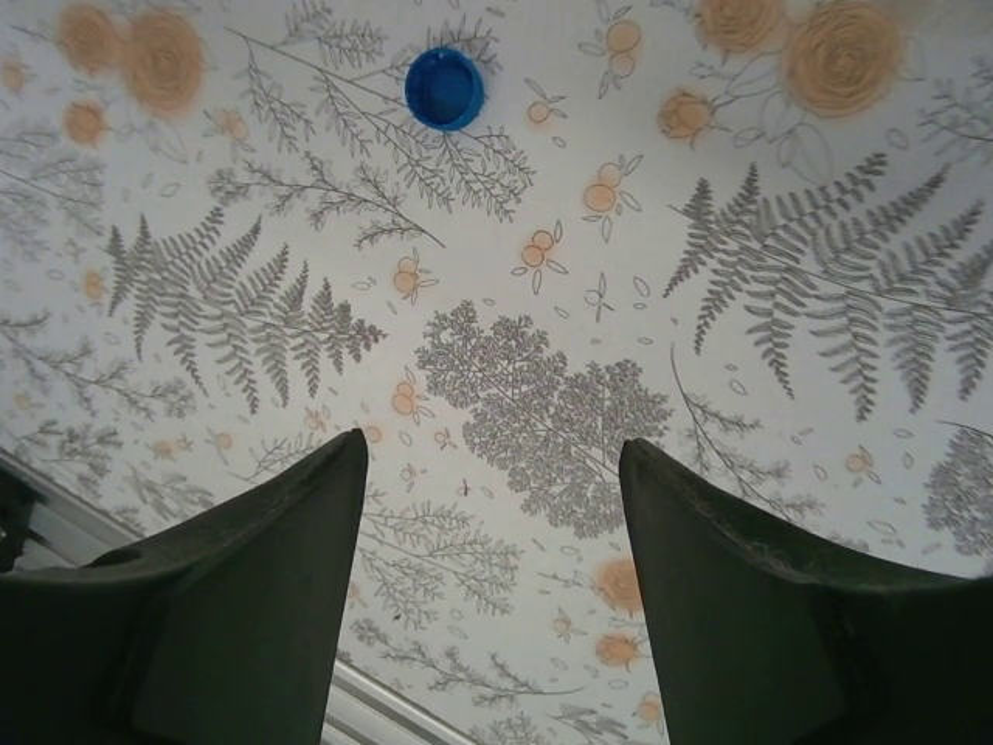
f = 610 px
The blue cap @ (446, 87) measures thirty-three millimetres across.
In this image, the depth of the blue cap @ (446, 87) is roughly two hundred fifty millimetres.
